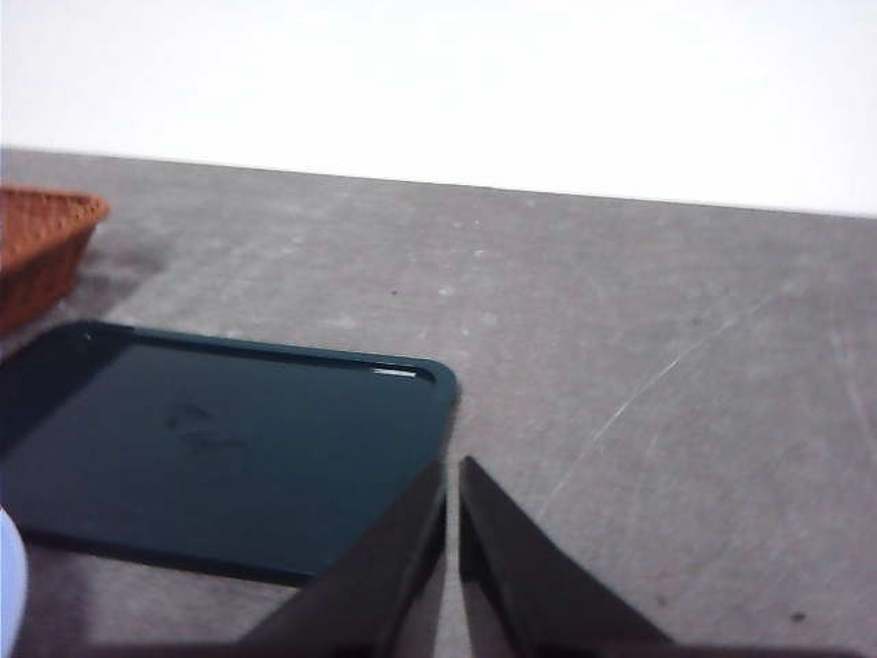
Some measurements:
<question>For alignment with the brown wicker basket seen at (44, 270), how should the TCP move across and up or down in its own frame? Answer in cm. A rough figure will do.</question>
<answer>Shift 27 cm left and 4 cm down.</answer>
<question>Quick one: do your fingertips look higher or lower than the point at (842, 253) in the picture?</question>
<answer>In the picture, the fingertips appear lower than the point at (842, 253).</answer>
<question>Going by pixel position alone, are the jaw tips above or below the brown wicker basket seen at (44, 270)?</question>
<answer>In the 2D image, the jaw tips are below the brown wicker basket seen at (44, 270).</answer>
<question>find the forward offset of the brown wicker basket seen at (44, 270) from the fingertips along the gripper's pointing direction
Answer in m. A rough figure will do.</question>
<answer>About 0.29 m, forward only.</answer>
